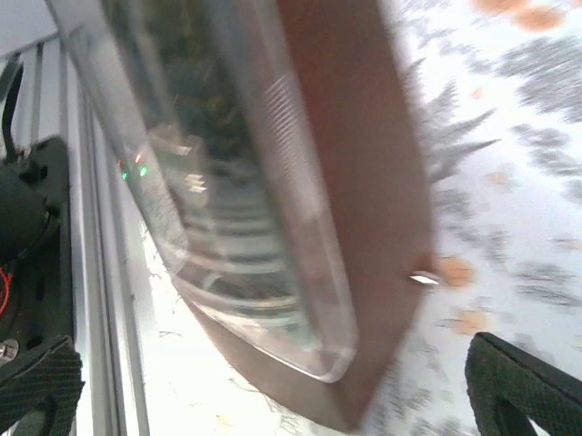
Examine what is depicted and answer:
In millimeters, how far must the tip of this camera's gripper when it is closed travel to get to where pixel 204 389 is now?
120

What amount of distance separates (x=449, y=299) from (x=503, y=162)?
95 mm

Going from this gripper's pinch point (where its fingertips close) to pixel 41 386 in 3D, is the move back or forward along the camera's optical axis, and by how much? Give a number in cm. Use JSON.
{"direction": "back", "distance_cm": 1.8}

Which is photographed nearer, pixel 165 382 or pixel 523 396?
pixel 523 396

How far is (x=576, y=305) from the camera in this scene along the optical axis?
185 mm

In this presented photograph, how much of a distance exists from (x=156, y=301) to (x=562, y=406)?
0.674ft

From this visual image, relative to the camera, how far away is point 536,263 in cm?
20.0

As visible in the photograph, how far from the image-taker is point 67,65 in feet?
1.339

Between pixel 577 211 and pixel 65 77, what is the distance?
453 millimetres

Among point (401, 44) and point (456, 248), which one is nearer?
point (456, 248)

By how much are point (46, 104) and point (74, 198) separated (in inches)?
6.09

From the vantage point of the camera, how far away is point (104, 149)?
0.321m

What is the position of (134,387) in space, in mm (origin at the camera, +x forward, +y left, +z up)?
(203, 84, -91)

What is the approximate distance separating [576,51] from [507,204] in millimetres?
140

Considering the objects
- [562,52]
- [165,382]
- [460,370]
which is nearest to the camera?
[460,370]

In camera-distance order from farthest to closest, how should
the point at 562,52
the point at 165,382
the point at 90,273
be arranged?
the point at 562,52, the point at 90,273, the point at 165,382

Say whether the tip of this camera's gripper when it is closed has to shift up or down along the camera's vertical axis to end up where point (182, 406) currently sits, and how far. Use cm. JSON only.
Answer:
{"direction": "down", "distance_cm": 6.0}

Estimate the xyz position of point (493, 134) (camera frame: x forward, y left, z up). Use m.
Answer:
(0.249, -0.125, 0.052)

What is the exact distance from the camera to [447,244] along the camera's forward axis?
21.4 centimetres

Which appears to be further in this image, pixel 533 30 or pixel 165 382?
pixel 533 30

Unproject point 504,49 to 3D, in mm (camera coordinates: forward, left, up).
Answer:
(290, -153, 122)

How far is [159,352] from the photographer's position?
0.210 metres

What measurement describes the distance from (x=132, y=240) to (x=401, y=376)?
186 millimetres

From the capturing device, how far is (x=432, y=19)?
12.88 inches

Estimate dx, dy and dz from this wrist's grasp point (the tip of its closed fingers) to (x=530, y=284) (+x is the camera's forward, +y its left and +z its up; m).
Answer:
(0.100, -0.120, 0.002)

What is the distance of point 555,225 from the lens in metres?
0.209

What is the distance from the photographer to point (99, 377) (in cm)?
20.8
